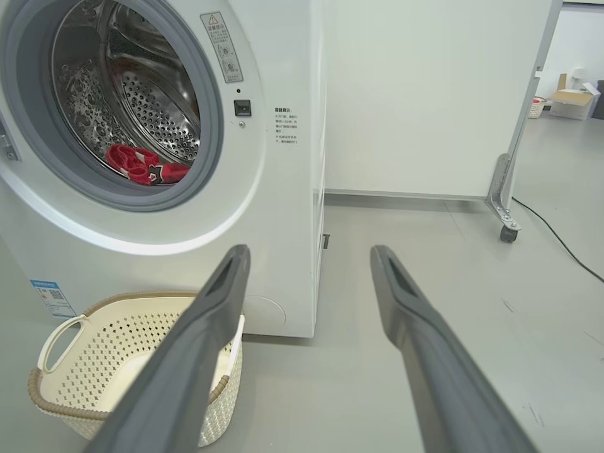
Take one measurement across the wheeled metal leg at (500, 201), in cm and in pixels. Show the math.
True span ~ 24.2 cm
Opposite edges: (496, 164), (506, 241)
Span in pixels = sqrt((506 - 496)**2 + (241 - 164)**2) = 78 px
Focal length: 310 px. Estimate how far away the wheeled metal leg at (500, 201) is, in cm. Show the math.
Depth = focal length * true span / span in pixels = 310 * 24.2 / 78 = 96.2 cm
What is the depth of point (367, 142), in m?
0.953
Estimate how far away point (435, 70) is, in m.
0.826
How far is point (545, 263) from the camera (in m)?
0.794
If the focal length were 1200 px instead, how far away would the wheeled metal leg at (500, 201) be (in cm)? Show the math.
Depth = focal length * true span / span in pixels = 1200 * 24.2 / 78 = 372.3 cm
